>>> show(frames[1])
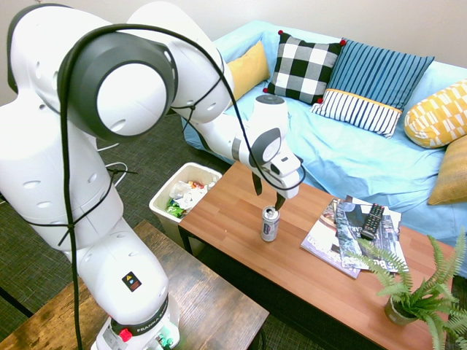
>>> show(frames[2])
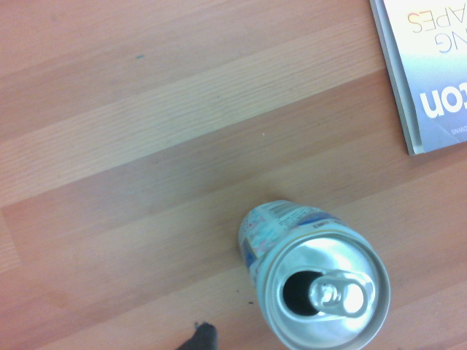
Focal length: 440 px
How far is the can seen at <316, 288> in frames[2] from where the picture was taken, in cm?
18.1
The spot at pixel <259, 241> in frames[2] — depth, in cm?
24.4
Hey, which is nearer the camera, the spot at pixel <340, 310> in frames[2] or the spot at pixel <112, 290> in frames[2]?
spot at pixel <340, 310> in frames[2]
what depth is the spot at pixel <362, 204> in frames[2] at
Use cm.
33.9
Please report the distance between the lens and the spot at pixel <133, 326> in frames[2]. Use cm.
32.2
